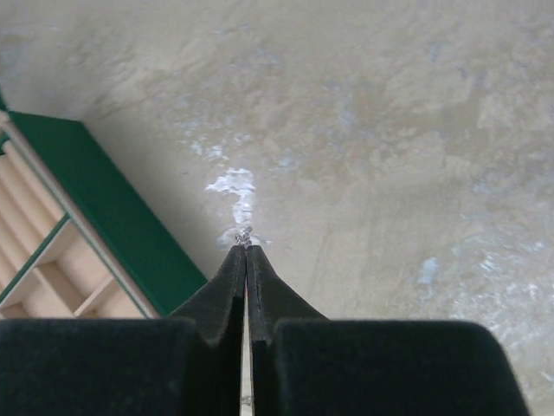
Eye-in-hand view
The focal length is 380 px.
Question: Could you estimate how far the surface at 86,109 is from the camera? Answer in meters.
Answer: ~0.265 m.

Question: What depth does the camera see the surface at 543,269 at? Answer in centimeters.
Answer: ~20.0 cm.

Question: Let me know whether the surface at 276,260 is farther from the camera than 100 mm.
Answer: Yep.

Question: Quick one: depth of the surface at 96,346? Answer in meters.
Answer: ~0.031 m.

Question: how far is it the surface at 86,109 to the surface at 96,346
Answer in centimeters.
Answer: ~27.7 cm.

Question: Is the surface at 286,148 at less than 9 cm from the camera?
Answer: Nope.

